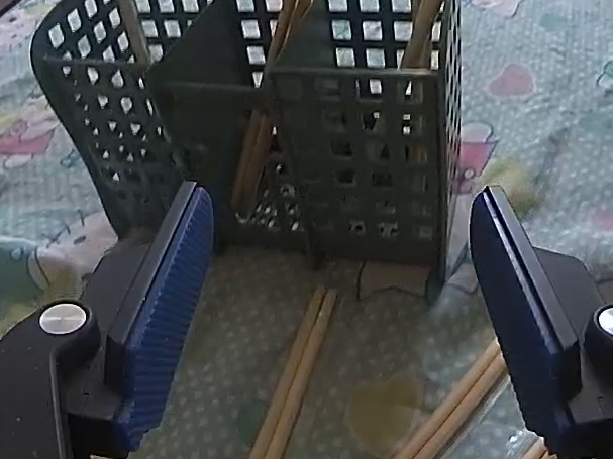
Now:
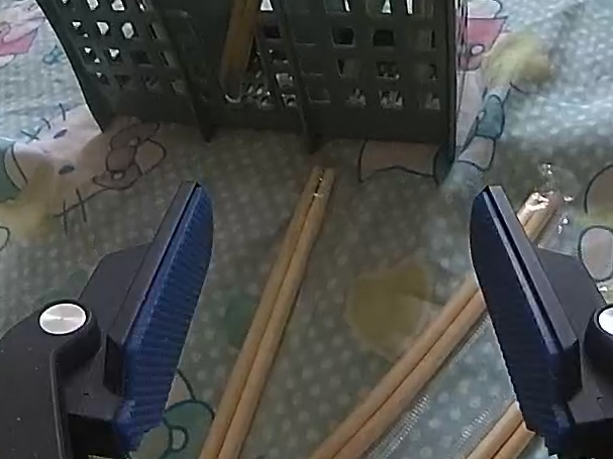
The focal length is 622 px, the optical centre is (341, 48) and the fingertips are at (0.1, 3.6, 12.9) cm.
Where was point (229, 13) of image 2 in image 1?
[241, 148]
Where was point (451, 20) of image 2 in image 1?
[443, 168]
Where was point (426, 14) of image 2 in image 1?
[421, 162]
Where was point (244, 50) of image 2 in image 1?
[254, 182]
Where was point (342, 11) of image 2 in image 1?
[346, 156]
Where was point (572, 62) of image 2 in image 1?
[555, 187]
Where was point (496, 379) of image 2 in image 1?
out of view
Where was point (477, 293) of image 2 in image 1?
[461, 402]
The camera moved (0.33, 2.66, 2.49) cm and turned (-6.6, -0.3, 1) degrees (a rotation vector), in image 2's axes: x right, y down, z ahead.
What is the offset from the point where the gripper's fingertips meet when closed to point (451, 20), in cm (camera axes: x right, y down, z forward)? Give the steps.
Same point in image 1: (443, 168)
Lens distortion: small
With the camera's turn undone = (443, 168) rotated by (6.6, 0.3, -1) degrees = (446, 93)
Parallax in y = 93 − 20 = 73 px
Pixels from centre = 93 − 48 = 45 px
Depth = (focal length × move down − pixels from centre × move ahead) / parallax = (622 × 2.66 − 45 × 2.49) / 73 = (1654.52 − 112.05) / 73 = 1542.47 / 73 = 21.1 cm
Right of the camera = (x − centre x) × depth / focal length = (451 − 341) × 21.1 / 622 = 3.7 cm
Down from the camera = (y − centre y) × depth / focal length = (20 − 48) × 21.1 / 622 = -0.9 cm
From the fingertips = (right, down, depth) − fingertips = (3.7, -0.9, 21.1) − (0.1, 3.6, 12.9) = (3.6, -4.5, 8.2) cm
If I closed now, would that point be between the fingertips? no
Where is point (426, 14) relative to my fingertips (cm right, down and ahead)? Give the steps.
Same point in image 1: (421, 162)
Lens distortion: small
With the camera's turn undone = (421, 162) rotated by (6.6, 0.3, -1) degrees = (424, 88)
Parallax in y = 88 − 14 = 74 px
Pixels from centre = 88 − 48 = 40 px
Depth = (focal length × move down − pixels from centre × move ahead) / parallax = (622 × 2.66 − 40 × 2.49) / 74 = (1654.52 − 99.6) / 74 = 1554.92 / 74 = 21.0 cm
Right of the camera = (x − centre x) × depth / focal length = (426 − 341) × 21.0 / 622 = 2.9 cm
Down from the camera = (y − centre y) × depth / focal length = (14 − 48) × 21.0 / 622 = -1.1 cm
From the fingertips = (right, down, depth) − fingertips = (2.9, -1.1, 21.0) − (0.1, 3.6, 12.9) = (2.8, -4.7, 8.1) cm
If I closed now, would that point be between the fingertips? no
